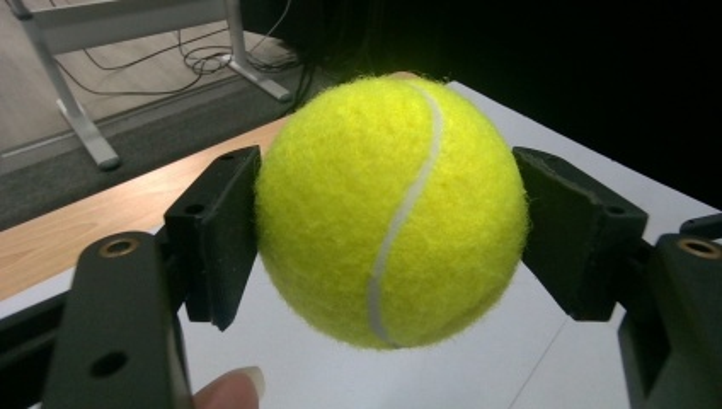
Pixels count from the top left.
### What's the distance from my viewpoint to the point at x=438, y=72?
approximately 1.471 m

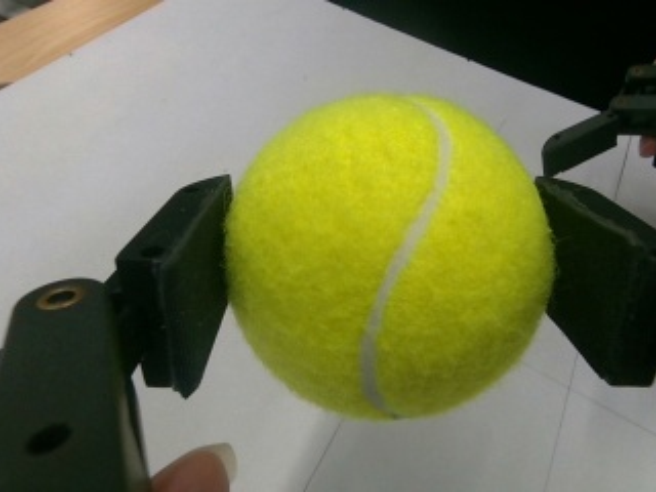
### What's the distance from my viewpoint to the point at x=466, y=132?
approximately 0.087 m

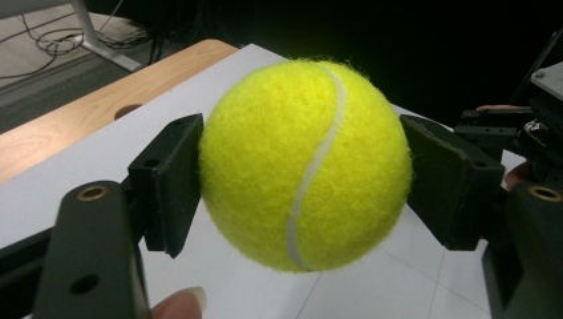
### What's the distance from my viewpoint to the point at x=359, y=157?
approximately 0.080 m

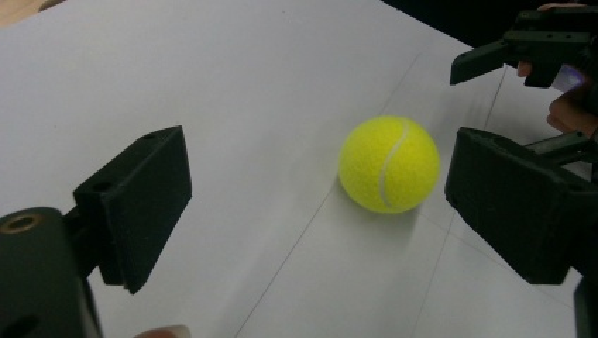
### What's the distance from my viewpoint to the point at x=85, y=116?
approximately 0.225 m

